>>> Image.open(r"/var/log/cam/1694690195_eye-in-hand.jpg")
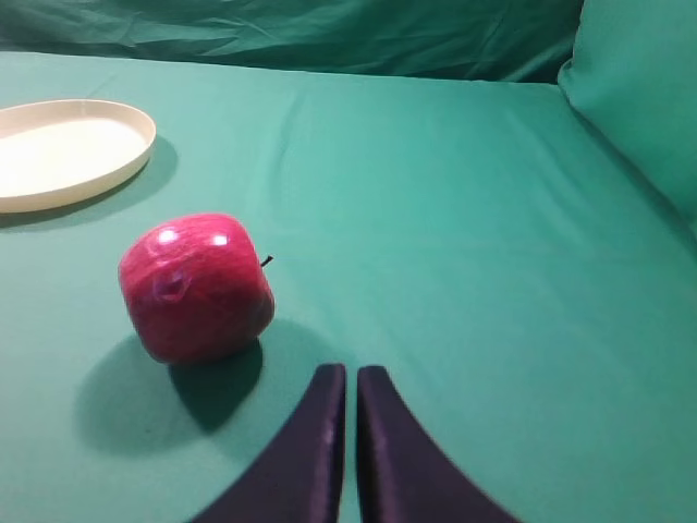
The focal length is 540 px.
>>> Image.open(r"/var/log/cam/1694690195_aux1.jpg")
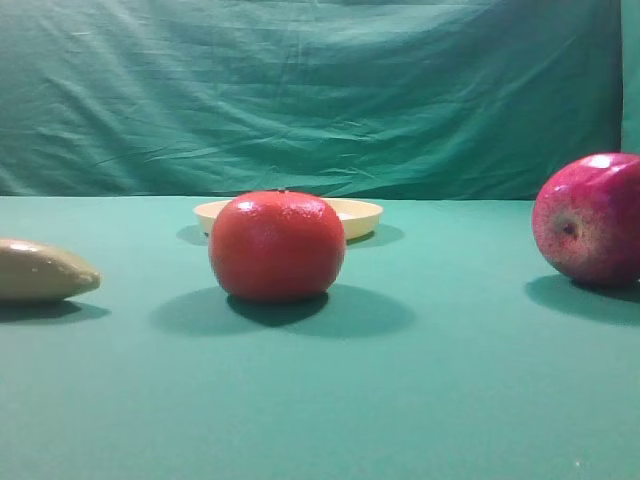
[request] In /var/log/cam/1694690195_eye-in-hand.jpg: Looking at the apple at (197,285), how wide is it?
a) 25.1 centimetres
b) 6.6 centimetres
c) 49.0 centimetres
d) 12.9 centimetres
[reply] b
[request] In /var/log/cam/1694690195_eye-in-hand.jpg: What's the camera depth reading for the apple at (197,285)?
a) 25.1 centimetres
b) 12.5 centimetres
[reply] a
